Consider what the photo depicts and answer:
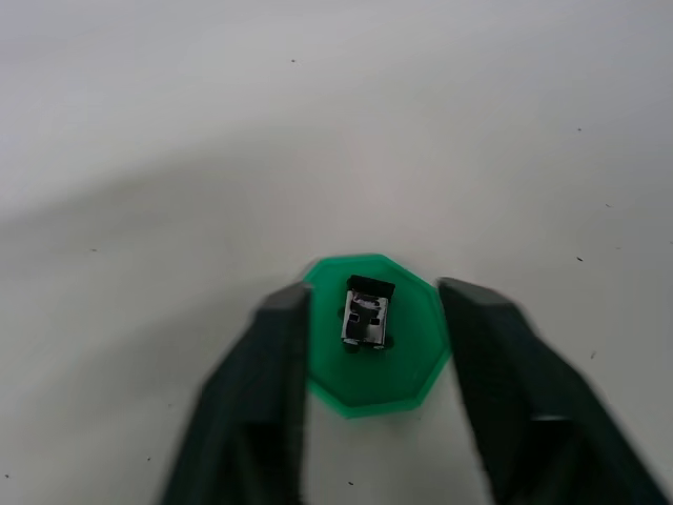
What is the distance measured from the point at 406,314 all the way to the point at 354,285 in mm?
17

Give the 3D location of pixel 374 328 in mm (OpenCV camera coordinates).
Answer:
(10, 21, 113)

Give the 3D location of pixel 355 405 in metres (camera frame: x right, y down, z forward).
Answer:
(0.005, 0.039, 0.104)

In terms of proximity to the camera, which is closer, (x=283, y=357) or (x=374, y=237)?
(x=283, y=357)

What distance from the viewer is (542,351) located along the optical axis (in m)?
0.067

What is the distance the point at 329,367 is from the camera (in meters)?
0.111

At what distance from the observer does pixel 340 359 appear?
11.3cm

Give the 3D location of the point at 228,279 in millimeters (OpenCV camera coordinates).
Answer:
(-35, 9, 131)

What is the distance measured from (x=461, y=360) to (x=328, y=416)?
4.1cm

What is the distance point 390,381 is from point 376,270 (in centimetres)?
3.5

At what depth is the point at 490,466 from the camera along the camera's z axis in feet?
0.238

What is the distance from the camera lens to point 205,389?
66 mm

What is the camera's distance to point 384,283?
0.122 metres

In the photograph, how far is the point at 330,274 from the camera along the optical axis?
0.129 m

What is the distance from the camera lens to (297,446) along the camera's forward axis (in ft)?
0.231

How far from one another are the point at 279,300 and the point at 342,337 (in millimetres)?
34

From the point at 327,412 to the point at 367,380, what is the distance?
0.013 metres

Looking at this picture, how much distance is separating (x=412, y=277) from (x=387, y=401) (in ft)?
0.131

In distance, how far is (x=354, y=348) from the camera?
0.113 meters
